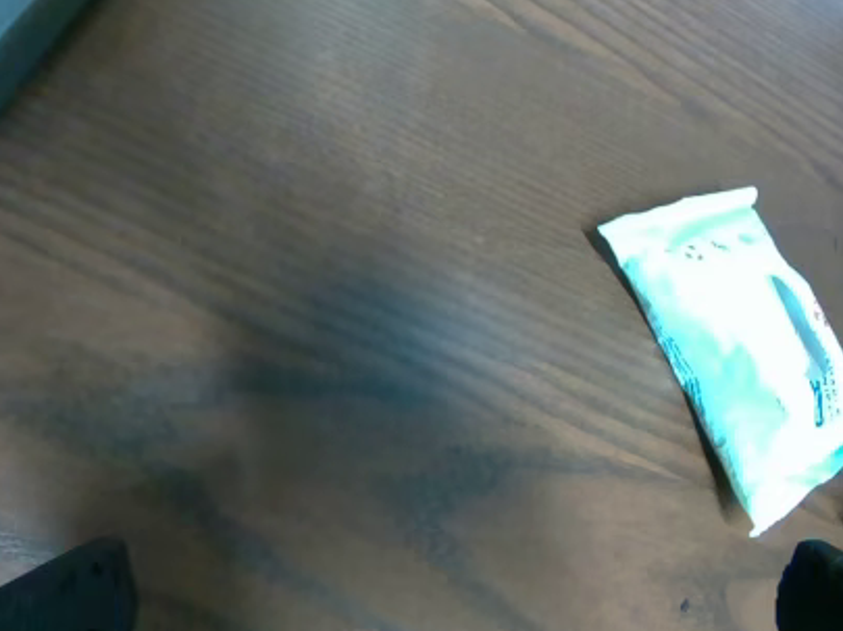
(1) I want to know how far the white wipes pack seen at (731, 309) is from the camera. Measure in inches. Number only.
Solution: 9.5
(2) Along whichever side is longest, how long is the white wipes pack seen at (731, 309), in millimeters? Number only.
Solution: 116
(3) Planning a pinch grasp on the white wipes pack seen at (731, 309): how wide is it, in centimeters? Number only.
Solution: 5.7
